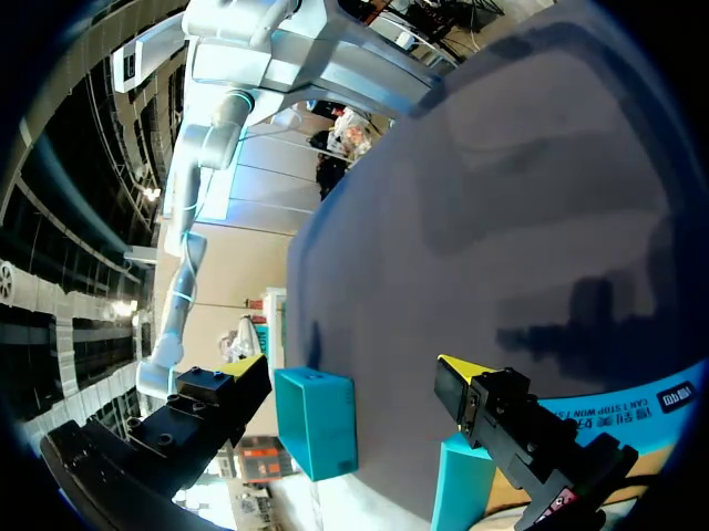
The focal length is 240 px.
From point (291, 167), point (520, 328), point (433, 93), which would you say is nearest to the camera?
point (520, 328)

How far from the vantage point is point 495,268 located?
0.293 m

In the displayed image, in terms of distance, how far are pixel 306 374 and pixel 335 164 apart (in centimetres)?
249.1

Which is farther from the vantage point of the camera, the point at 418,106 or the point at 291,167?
the point at 291,167

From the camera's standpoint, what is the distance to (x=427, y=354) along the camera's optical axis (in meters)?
0.386

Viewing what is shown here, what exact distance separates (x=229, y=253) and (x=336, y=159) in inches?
63.85

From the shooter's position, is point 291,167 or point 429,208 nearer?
point 429,208

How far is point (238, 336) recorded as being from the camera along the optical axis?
637 mm

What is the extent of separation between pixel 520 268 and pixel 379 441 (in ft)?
1.577

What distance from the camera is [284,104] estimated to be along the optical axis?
649 millimetres

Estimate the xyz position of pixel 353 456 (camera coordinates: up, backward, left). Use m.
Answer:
(-0.519, -0.504, -0.003)

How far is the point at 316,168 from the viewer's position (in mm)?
2884

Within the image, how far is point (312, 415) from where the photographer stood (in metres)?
0.492

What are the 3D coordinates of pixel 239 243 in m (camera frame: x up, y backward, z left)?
(0.277, -2.201, 1.161)

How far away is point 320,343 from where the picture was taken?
781mm

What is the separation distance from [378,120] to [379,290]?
7.164ft

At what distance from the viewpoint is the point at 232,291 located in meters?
2.151

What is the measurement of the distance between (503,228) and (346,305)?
0.467m

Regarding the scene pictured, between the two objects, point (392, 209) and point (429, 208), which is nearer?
point (429, 208)

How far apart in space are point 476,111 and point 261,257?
2.329 m

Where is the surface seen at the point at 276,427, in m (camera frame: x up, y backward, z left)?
(-1.911, -2.278, 0.931)

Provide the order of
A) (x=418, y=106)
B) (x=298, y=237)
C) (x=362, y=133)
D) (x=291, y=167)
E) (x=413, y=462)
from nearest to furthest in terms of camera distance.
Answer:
(x=413, y=462), (x=418, y=106), (x=298, y=237), (x=362, y=133), (x=291, y=167)

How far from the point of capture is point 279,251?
2.421 metres
